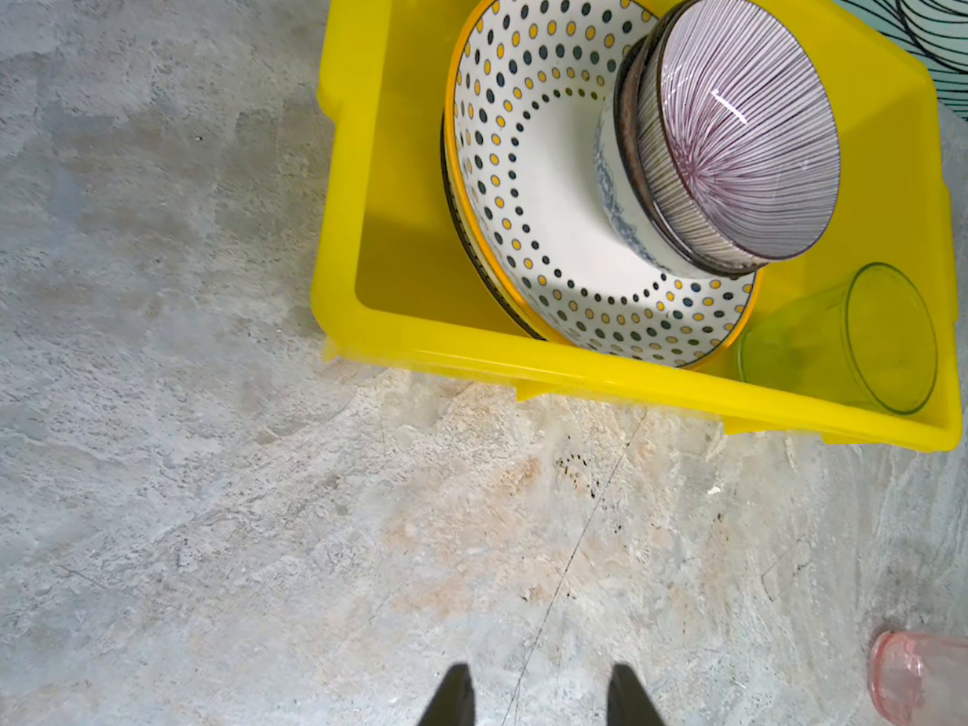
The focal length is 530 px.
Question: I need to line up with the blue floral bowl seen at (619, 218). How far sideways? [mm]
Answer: Should be 42 millimetres right.

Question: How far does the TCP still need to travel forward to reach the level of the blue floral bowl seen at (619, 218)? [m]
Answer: Roughly 0.199 metres.

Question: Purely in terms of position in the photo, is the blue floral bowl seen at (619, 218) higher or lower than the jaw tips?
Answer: In the photo, the blue floral bowl seen at (619, 218) appears higher than the jaw tips.

